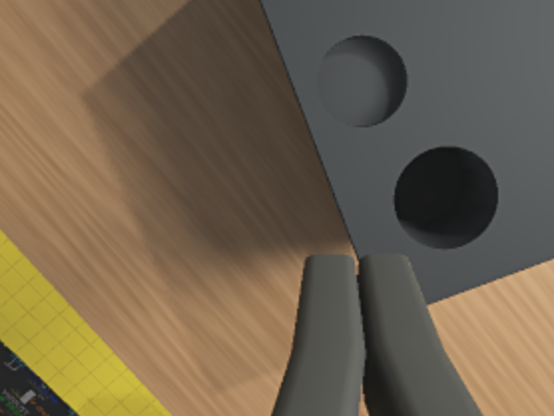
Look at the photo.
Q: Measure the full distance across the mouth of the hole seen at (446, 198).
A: 0.025 metres
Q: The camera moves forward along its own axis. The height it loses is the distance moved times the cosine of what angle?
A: 13°
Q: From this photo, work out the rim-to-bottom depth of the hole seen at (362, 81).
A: 0.004 metres
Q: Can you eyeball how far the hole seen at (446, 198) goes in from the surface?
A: 0.026 metres
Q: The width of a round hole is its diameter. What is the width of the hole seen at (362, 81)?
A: 0.021 metres
